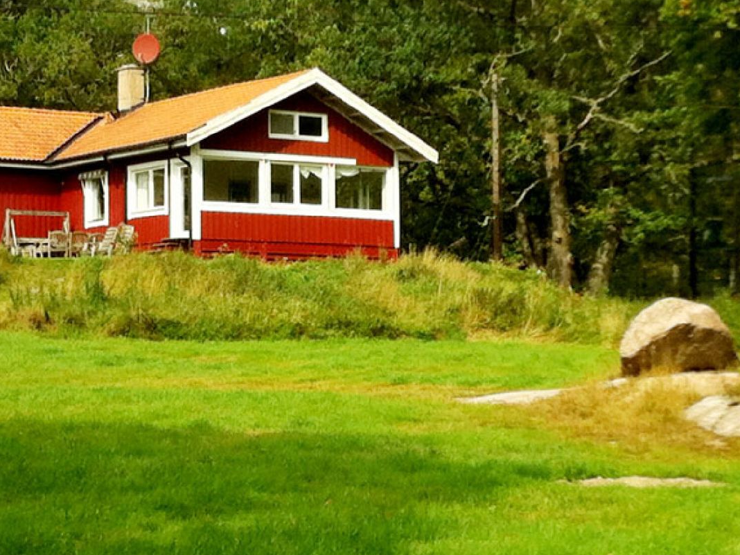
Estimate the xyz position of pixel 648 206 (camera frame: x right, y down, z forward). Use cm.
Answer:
(882, -224, 4326)

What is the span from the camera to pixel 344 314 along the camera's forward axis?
23.9 metres

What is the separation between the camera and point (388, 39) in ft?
143

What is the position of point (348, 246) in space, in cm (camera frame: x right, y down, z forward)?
(-56, -82, 3588)

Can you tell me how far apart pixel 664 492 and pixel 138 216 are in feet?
89.2

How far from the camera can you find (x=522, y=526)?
28.0 feet

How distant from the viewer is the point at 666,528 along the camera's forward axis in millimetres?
8546

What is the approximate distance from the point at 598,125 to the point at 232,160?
42.9ft

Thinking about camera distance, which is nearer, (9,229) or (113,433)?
(113,433)

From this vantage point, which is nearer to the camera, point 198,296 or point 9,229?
point 198,296

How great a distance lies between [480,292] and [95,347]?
9.15 metres

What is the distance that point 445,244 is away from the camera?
157 ft

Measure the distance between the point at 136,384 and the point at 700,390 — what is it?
21.4 feet

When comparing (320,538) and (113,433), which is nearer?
(320,538)

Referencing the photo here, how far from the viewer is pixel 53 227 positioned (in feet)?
125

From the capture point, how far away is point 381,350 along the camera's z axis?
69.8 ft

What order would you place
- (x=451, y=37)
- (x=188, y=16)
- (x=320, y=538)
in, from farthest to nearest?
(x=188, y=16), (x=451, y=37), (x=320, y=538)

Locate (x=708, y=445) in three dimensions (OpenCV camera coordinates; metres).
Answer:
(3.00, 1.49, 12.09)

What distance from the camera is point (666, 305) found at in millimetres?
16016

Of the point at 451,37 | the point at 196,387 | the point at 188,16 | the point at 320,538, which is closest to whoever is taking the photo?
the point at 320,538

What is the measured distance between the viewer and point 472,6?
142 feet

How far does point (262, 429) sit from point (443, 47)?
32.1 m

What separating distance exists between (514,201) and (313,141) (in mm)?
11193
